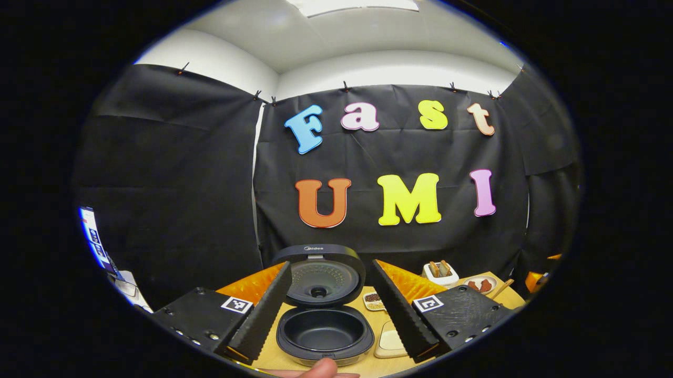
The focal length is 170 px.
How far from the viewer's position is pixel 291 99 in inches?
40.86

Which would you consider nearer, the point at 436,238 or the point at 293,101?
the point at 436,238

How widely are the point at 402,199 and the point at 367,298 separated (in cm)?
55.2

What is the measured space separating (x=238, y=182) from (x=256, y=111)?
1.895 ft

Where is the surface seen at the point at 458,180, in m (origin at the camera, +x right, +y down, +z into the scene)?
(0.658, -0.057, 0.725)

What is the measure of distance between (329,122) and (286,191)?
55.0 cm

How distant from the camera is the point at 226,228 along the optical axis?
2.512 feet

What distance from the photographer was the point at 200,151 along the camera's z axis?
2.055 ft

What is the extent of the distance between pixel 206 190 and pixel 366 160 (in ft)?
2.852

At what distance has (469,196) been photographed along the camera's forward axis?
68.8cm

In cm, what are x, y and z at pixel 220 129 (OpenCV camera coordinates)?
(-64.2, -38.6, 71.8)

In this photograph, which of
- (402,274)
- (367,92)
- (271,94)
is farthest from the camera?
(271,94)

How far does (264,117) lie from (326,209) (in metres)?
0.865

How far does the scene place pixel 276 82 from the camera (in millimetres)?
1507

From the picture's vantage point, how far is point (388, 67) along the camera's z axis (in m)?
1.052

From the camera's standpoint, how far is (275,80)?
149.7cm

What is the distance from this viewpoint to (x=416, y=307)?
6.1cm

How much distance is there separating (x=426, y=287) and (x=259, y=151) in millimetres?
1136

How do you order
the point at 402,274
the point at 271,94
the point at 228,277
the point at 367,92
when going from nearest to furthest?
the point at 402,274
the point at 228,277
the point at 367,92
the point at 271,94

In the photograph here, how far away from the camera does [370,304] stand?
1.607 ft

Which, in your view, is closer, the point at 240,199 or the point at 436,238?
the point at 436,238

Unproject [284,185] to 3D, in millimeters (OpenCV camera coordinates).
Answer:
(-301, -31, 960)

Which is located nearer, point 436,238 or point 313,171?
point 436,238
